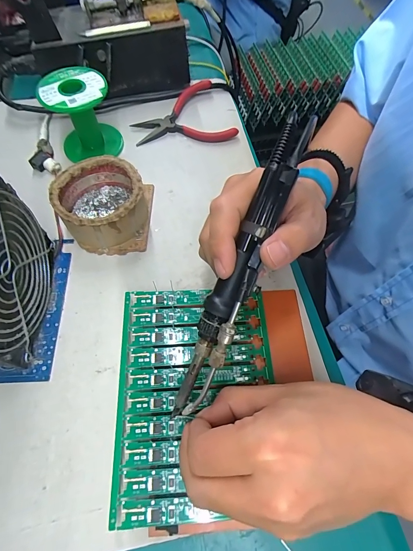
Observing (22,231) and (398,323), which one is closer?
(22,231)

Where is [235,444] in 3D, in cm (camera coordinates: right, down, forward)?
(1.5, 8.7, 15.4)

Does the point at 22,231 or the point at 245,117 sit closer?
the point at 22,231

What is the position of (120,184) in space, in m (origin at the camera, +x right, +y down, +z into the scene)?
(-0.095, -0.100, 0.330)

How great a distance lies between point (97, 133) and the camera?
1.196ft

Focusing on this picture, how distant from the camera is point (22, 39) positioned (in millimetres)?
390

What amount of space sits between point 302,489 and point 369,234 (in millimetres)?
281

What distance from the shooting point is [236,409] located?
0.650 ft

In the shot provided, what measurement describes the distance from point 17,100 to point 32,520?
0.470 metres

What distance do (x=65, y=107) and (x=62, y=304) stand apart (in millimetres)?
191

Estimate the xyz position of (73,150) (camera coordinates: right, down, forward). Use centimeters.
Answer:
(-15.7, -14.7, 35.2)

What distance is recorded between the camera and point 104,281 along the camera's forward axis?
0.286 metres

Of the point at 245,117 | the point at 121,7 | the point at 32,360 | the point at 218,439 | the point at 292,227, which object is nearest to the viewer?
the point at 218,439

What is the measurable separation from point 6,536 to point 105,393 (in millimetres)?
103

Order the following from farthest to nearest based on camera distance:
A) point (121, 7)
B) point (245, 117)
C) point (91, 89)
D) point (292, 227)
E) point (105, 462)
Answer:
1. point (245, 117)
2. point (121, 7)
3. point (91, 89)
4. point (105, 462)
5. point (292, 227)

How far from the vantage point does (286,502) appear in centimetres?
14.0

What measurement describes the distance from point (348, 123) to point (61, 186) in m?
0.317

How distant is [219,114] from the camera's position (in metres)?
0.390

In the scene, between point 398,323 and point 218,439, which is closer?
point 218,439

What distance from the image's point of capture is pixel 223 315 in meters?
0.199

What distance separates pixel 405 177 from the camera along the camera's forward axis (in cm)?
28.3

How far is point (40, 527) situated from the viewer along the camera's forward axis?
0.203 metres
